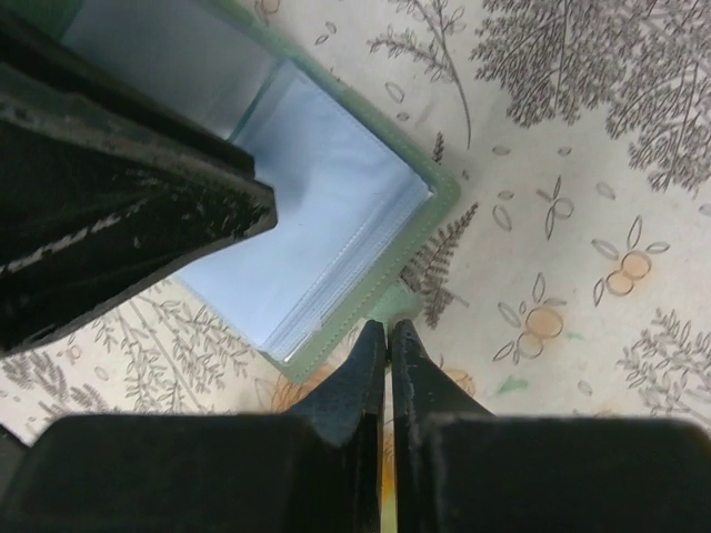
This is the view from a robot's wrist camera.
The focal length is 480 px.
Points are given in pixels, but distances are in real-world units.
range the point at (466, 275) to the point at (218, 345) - 11 centimeters.
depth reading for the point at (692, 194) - 15 centimeters.
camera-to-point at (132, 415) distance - 4 centimeters.
